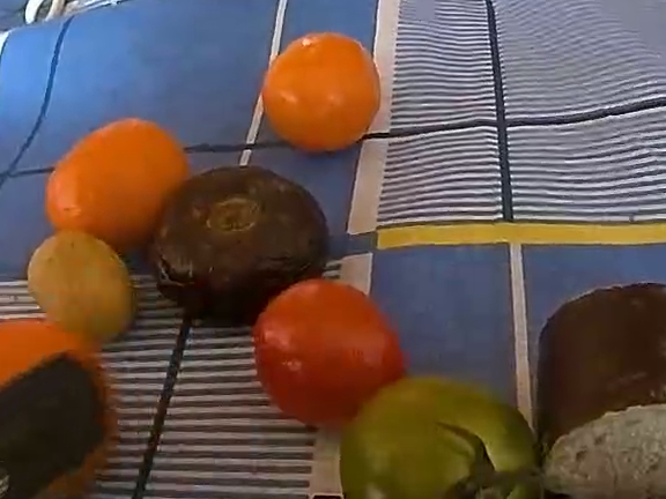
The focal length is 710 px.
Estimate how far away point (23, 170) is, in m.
0.22
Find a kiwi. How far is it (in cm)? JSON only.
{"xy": [82, 284], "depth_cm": 15.3}
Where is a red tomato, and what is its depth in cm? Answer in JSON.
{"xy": [326, 350], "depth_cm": 13.3}
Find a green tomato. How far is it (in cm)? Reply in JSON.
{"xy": [436, 484], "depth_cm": 11.0}
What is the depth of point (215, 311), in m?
0.16
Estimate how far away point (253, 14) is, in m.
0.25
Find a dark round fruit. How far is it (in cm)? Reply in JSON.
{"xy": [239, 241], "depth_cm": 15.6}
